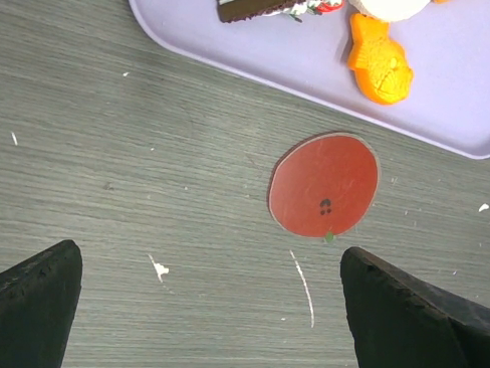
> Suppose someone pokes the orange fish-shaped cookie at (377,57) so it slides left in the picture; does it go toward the centre or away from the centre of the frame?
toward the centre
> If you swept your gaze across the photo from one side edge to the other, which edge, left or right, should you start from to reach the orange coaster at (323,186) as early as possible?
right
